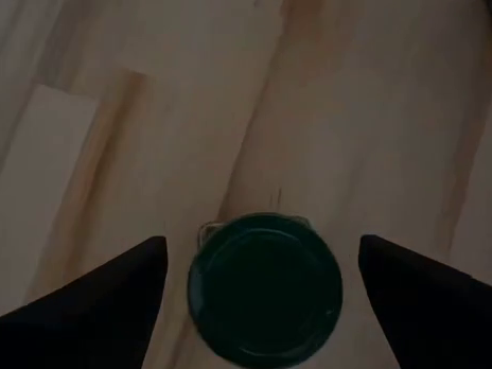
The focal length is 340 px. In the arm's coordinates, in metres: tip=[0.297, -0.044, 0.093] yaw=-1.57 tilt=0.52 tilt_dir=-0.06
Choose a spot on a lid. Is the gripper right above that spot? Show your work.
Lid: pixel (265, 277)
Going straight down, the gripper lands at: (265, 254)
Gap right in the image: about -0.001 m
Gap up in the image: about -0.006 m
Image right, in the arm's axes = (cos(yaw), sin(yaw)) = (cos(-1.57), sin(-1.57)) = (0.001, -1.000)
Image up, in the arm's axes = (-sin(yaw), cos(yaw)) = (1.000, 0.001)
Move = gap right * image right + gap up * image up = -0.001 * (0.001, -1.000) + (-0.006) * (1.000, 0.001) = (-0.006, 0.001) m
New position = tip + move = (0.297, -0.044) + (-0.006, 0.001) = (0.291, -0.043) m
Length of the move = sqrt((-0.006)^2 + 0.001^2) = 0.006 m
Lined up (within 0.02 m)? 0.006 < 0.02, so yes
